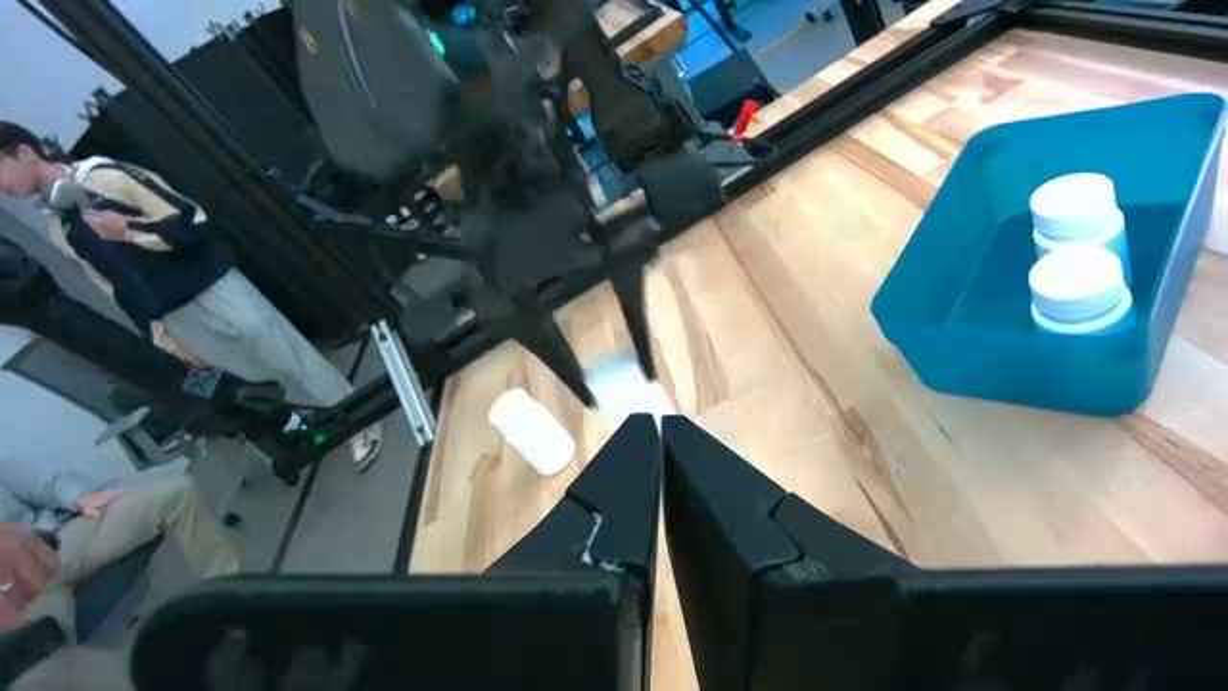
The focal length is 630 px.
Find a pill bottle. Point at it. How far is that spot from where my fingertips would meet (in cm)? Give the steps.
Where the fingertips would meet: pixel (670, 448), depth ≈ 10.9 cm
Pill bottle: pixel (1077, 277), depth ≈ 28.9 cm
Ahead = object depth − fingertip depth = 28.9 − 10.9 = 18.0 cm
Right of the fingertips ≈ 20.8 cm
Down from the fingertips ≈ -4.9 cm
Straight-line distance = √(ahead² + right² + down²) = √(18.0² + 20.8² + (-4.9)²) = 27.9 cm
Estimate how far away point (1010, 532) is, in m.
0.296
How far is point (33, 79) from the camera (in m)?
3.071
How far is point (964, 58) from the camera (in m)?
0.632
